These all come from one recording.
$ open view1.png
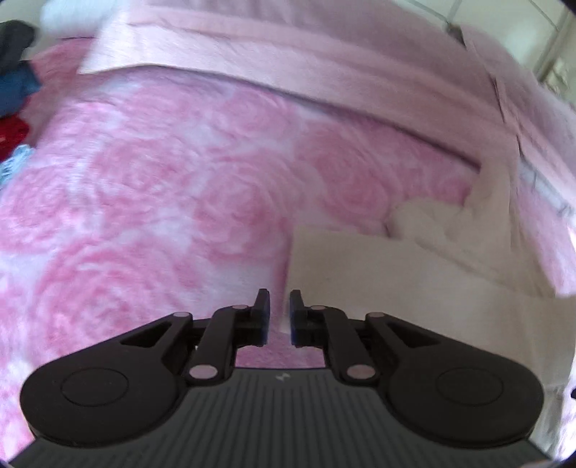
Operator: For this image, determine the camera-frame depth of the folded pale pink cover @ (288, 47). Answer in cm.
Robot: Depth: 27.1 centimetres.
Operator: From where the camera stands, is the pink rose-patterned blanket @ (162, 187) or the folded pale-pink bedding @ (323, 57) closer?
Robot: The pink rose-patterned blanket is closest.
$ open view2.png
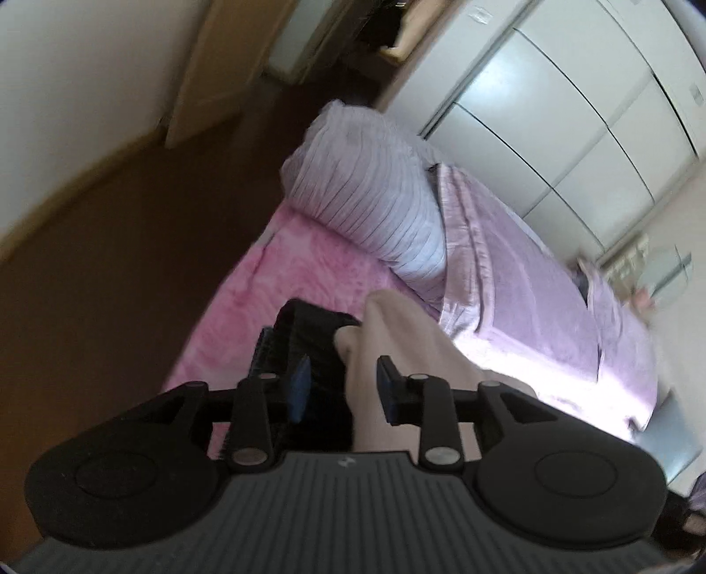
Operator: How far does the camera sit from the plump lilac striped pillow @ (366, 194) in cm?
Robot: Its depth is about 53.8 centimetres.
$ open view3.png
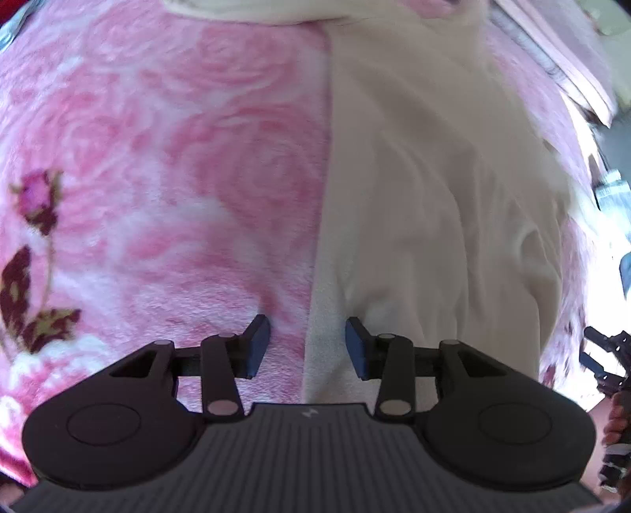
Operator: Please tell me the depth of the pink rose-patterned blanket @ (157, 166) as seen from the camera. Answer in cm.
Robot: The pink rose-patterned blanket @ (157, 166) sits about 15.3 centimetres away.
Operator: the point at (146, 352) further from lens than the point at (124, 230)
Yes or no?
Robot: no
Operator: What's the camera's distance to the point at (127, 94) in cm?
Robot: The depth is 15.3 centimetres.
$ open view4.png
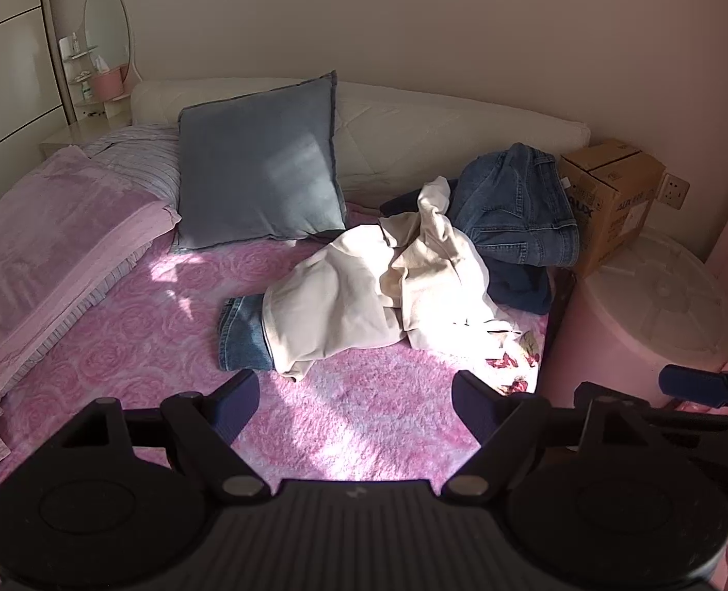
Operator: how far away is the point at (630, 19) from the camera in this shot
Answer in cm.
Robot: Roughly 57.7 centimetres from the viewpoint.
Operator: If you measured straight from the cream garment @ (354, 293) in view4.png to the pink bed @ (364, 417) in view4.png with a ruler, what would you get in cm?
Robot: I get 21.2 centimetres.
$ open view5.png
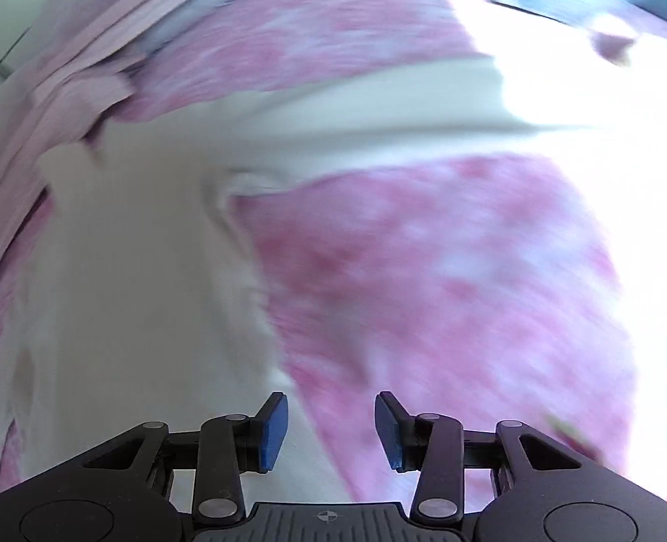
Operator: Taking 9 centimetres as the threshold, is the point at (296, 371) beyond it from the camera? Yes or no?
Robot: yes
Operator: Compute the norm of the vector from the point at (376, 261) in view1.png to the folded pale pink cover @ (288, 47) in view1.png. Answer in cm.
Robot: They're about 26.9 centimetres apart.
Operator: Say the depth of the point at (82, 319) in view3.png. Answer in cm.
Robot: Depth: 12.2 centimetres.
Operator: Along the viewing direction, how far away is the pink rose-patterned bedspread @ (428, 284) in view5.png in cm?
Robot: 18.7 centimetres.
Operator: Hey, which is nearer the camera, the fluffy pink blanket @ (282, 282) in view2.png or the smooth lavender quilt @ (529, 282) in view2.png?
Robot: The closer one is the fluffy pink blanket.
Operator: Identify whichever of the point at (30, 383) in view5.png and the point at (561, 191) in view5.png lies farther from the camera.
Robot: Looks like the point at (30, 383) in view5.png.
